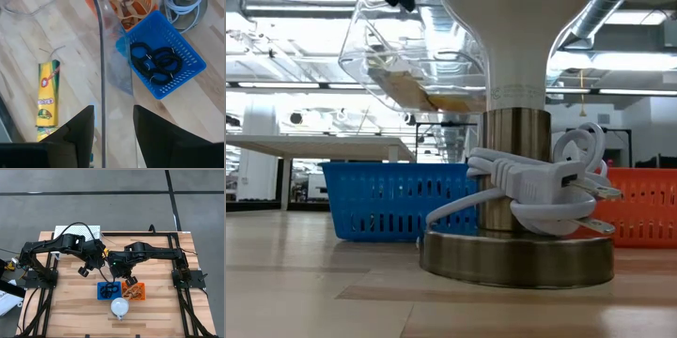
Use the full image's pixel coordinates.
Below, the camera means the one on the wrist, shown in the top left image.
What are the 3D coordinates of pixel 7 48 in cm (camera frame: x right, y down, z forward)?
(-33.9, -11.5, 46.7)

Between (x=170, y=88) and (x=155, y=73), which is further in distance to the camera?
(x=155, y=73)

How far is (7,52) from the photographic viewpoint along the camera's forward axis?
46.7 centimetres

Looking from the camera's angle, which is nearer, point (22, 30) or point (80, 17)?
point (80, 17)

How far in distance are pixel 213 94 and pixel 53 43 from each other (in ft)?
1.402

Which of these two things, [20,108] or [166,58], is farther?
[20,108]

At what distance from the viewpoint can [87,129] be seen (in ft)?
0.250

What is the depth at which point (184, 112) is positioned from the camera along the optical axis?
356 millimetres

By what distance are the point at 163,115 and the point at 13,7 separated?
55.5cm

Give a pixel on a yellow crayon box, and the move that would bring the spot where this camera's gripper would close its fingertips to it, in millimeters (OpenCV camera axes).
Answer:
(47,93), offset (-98, -6, 108)

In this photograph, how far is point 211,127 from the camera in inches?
13.55

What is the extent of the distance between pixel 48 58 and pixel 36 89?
0.332 feet

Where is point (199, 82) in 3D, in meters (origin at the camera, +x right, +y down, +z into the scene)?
(0.195, -0.003, 0.351)

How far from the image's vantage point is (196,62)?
0.312 m

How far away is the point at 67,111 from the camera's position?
416mm

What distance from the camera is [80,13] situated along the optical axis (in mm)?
417

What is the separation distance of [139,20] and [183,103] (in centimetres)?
21.7

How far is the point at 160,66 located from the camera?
360mm
